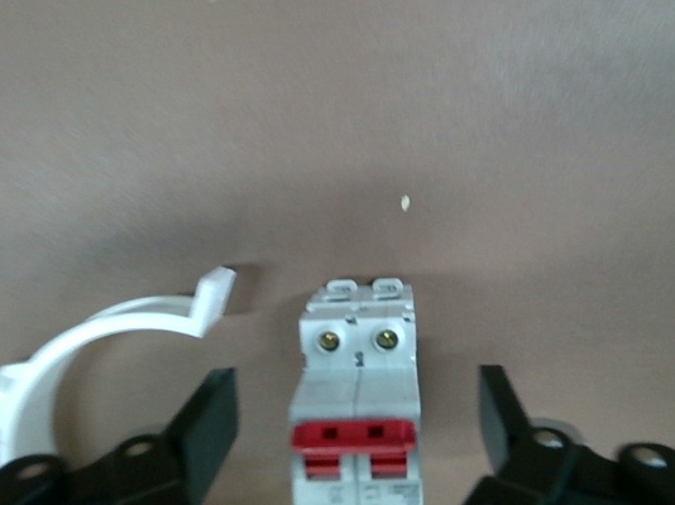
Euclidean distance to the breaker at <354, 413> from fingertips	2.8 centimeters
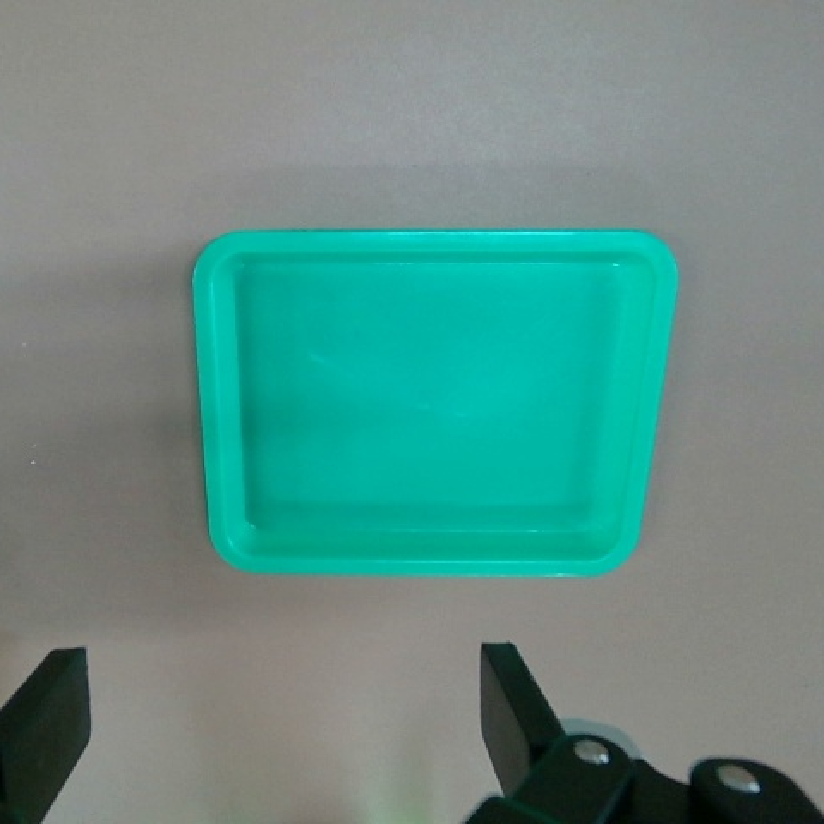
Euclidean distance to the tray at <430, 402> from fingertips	35.6 centimeters
